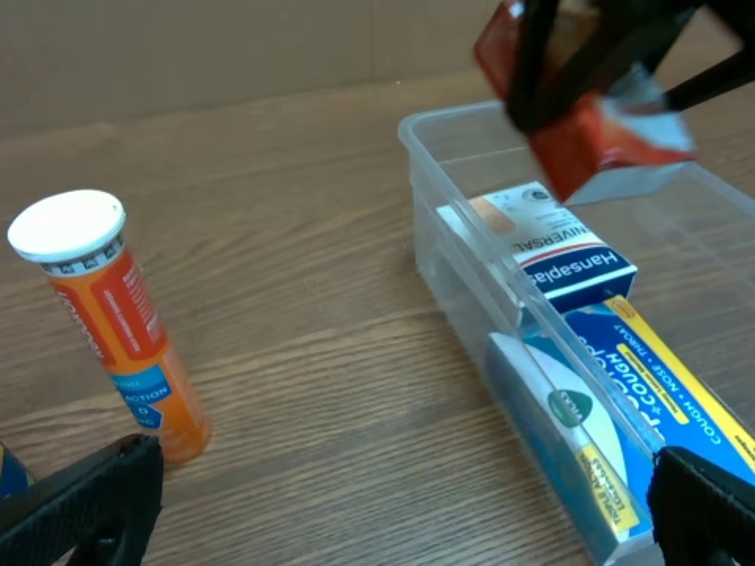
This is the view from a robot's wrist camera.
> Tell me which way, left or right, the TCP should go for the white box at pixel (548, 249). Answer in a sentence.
It's right for the white box at pixel (548, 249).
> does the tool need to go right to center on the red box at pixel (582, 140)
yes
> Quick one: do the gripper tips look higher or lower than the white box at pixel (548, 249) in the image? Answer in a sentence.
In the image, the gripper tips appear lower than the white box at pixel (548, 249).
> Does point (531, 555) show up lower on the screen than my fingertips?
Yes.
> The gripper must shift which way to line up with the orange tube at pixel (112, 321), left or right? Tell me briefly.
Easy: left.
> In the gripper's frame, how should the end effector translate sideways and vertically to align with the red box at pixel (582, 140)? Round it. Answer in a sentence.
To center the red box at pixel (582, 140) on the tool axis, the gripper moves 7 cm to the right and 4 cm up.
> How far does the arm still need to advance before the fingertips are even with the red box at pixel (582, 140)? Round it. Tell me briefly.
12 cm or so.
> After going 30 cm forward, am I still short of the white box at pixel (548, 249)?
no
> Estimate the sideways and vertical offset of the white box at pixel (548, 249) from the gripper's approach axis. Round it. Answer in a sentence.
It's 8 cm to the right and 4 cm down in the gripper's frame.
